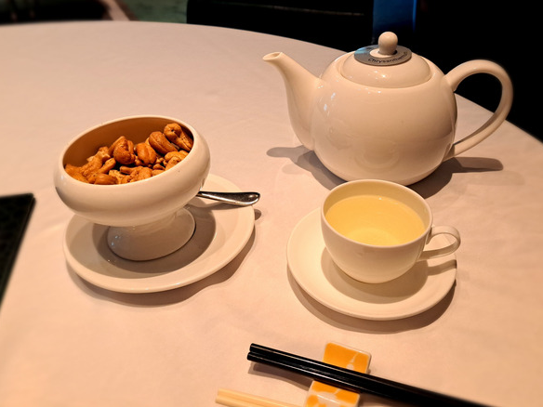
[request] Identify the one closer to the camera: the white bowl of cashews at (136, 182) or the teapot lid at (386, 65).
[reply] The white bowl of cashews sits closer.
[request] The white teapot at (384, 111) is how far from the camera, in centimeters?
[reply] Somewhere near 49.6 centimeters.
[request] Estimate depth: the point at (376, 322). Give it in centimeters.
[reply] About 42.9 centimeters.
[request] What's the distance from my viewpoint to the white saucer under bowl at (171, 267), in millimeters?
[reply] The depth is 466 millimeters.
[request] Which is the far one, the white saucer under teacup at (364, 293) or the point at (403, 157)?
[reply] The farther one is the point at (403, 157).
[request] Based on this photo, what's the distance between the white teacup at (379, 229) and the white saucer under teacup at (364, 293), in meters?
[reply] Straight line: 0.057 meters.
